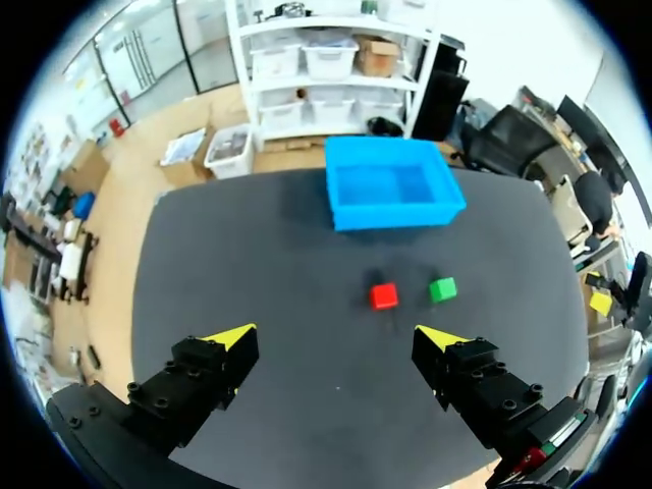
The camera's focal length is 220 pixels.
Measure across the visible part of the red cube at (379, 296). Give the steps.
True size ≈ 3.9 cm
Endpoints: (370, 298), (397, 294)
Size in the image = √((397 - 370)² + (298 - 294)²) = 27 px
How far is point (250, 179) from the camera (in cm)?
39.9
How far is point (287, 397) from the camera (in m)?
0.25
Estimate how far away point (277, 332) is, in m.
0.28
